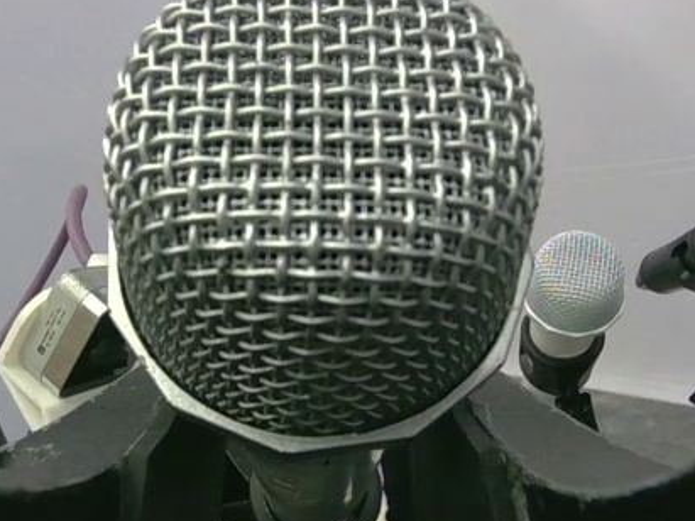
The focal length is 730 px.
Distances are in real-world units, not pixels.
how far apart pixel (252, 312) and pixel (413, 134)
23mm.
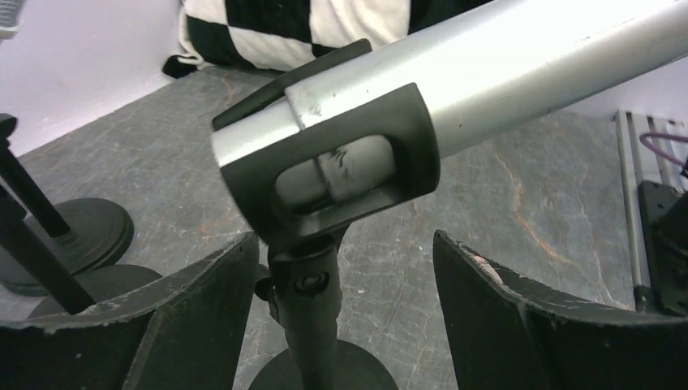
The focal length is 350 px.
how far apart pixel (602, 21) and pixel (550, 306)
70mm.
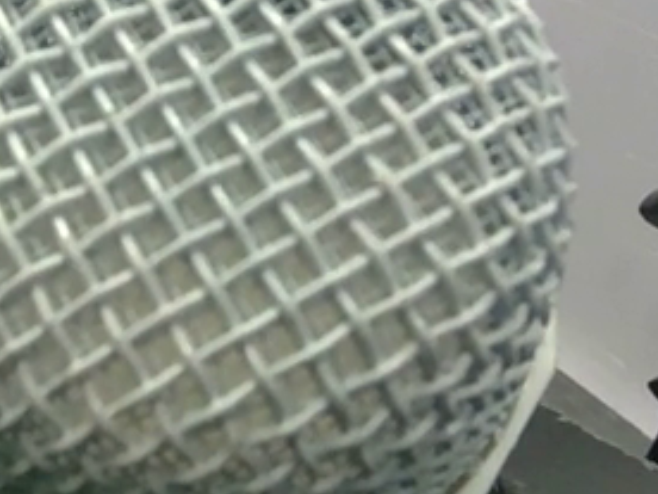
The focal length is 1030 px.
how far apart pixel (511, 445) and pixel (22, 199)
40mm.
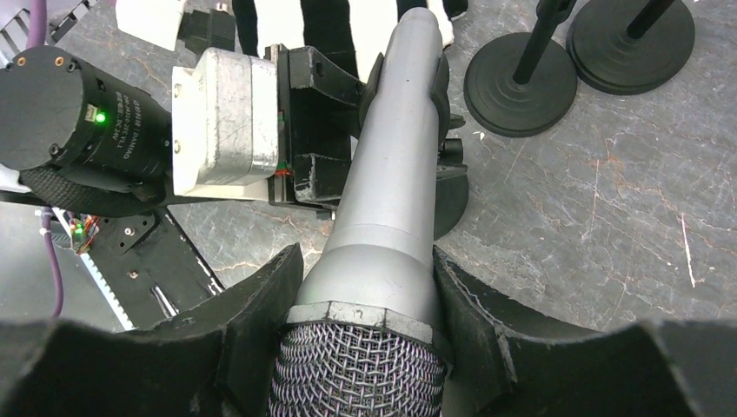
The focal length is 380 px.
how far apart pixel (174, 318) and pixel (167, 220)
434mm.
